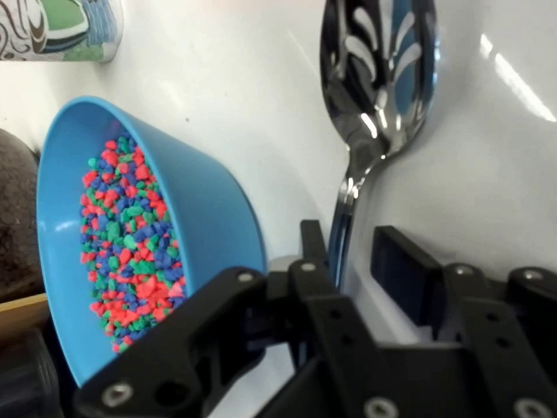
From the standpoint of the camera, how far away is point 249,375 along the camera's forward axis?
244mm

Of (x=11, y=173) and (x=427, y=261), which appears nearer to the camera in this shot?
(x=427, y=261)

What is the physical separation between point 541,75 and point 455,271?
6.4cm

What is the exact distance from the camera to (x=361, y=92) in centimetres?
15.7

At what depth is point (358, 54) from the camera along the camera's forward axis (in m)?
0.155

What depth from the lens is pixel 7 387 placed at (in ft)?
1.282

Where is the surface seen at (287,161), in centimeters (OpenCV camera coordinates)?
(0.4, -2.3, 20.4)

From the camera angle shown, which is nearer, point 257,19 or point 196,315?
point 196,315

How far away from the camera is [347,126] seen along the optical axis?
165mm

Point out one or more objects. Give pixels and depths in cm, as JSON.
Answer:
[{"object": "shiny slotted spoon", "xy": [380, 75], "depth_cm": 15.1}]

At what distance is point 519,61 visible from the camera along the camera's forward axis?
0.431 ft

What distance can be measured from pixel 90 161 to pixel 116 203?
37 mm

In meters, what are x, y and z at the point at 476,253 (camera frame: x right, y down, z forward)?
(0.068, 0.015, 0.147)

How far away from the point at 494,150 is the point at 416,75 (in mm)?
35

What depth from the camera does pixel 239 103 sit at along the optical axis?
0.223 metres

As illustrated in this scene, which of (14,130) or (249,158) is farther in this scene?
(14,130)

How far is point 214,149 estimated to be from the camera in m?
0.242

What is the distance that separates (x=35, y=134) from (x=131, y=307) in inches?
11.88
